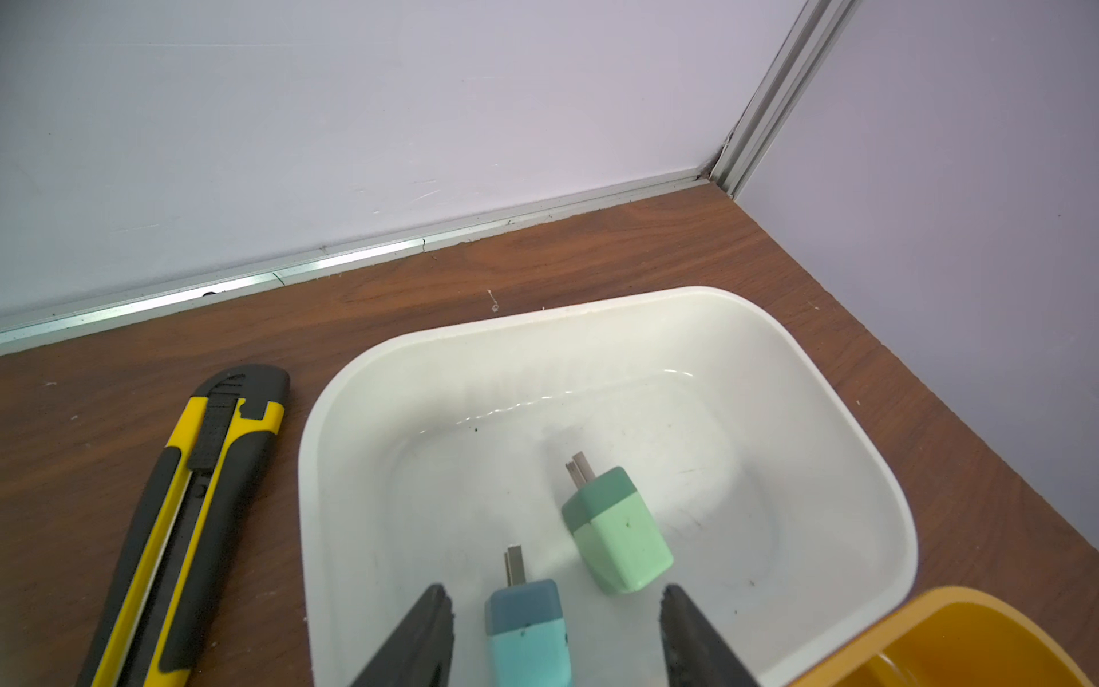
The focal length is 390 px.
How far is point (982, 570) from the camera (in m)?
0.25
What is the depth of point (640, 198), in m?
0.39
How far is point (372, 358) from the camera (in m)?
0.15
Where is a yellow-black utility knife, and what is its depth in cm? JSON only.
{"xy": [208, 470], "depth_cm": 16.9}
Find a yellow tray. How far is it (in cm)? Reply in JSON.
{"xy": [956, 638], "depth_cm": 17.6}
